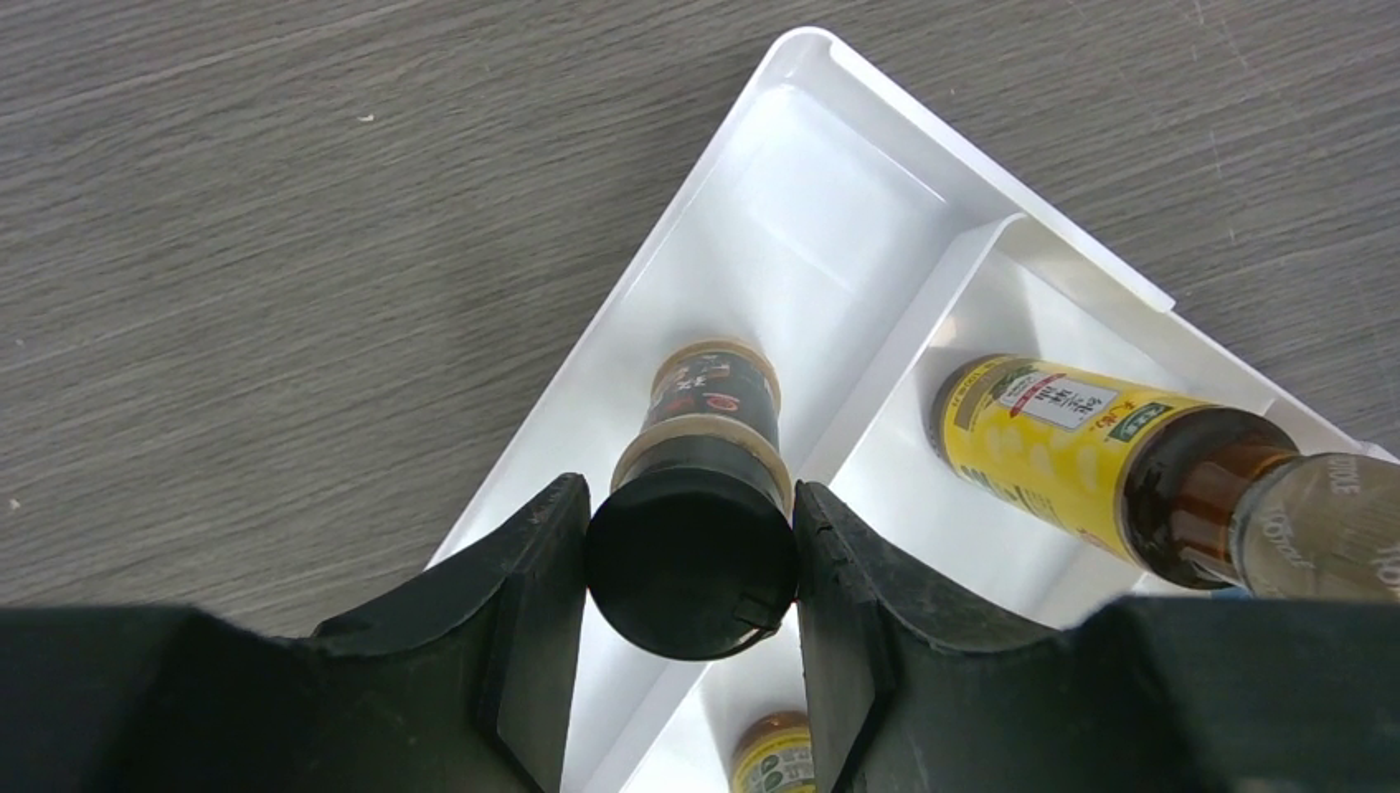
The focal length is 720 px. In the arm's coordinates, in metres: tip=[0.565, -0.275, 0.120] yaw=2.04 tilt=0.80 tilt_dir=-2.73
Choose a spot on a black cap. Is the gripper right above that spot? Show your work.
Black cap: pixel (687, 544)
Where the gripper would land: (687, 486)
Gap right in the image: about -0.001 m
Gap up in the image: about -0.004 m
Image right, in the arm's axes = (cos(yaw), sin(yaw)) = (cos(2.04), sin(2.04)) = (-0.452, 0.892)
Image up, in the arm's axes = (-sin(yaw), cos(yaw)) = (-0.892, -0.452)
Move = gap right * image right + gap up * image up = -0.001 * (-0.452, 0.892) + (-0.004) * (-0.892, -0.452) = (0.004, 0.001) m
New position = tip + move = (0.565, -0.275) + (0.004, 0.001) = (0.569, -0.274) m
Length of the move = sqrt(0.004^2 + 0.001^2) = 0.004 m
Lined up (within 0.02 m)? 0.004 < 0.02, so yes
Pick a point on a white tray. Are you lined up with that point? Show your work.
White tray: pixel (852, 246)
Where the gripper would land: (687, 486)
Gap right in the image: about 0.058 m
Gap up in the image: about 0.061 m
Image right, in the arm's axes = (cos(yaw), sin(yaw)) = (cos(2.04), sin(2.04)) = (-0.452, 0.892)
Image up, in the arm's axes = (-sin(yaw), cos(yaw)) = (-0.892, -0.452)
Move = gap right * image right + gap up * image up = 0.058 * (-0.452, 0.892) + 0.061 * (-0.892, -0.452) = (-0.081, 0.024) m
New position = tip + move = (0.565, -0.275) + (-0.081, 0.024) = (0.484, -0.251) m
Length of the move = sqrt((-0.081)^2 + 0.024^2) = 0.084 m
Lined up (within 0.02 m)? 0.084 >= 0.02, so no
